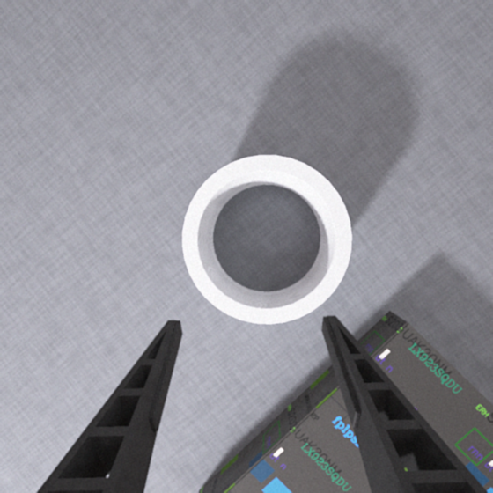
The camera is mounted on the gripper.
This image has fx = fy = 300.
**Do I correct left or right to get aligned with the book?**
Right.

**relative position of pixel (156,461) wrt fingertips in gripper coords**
7.0 cm to the left, then 17.4 cm down, then 4.2 cm forward.

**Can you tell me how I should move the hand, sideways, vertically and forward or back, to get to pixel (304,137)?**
3.9 cm to the right, then 4.5 cm up, then 13.5 cm forward.

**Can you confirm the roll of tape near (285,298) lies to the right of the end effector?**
Yes.

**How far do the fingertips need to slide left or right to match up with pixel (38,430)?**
16.3 cm to the left.

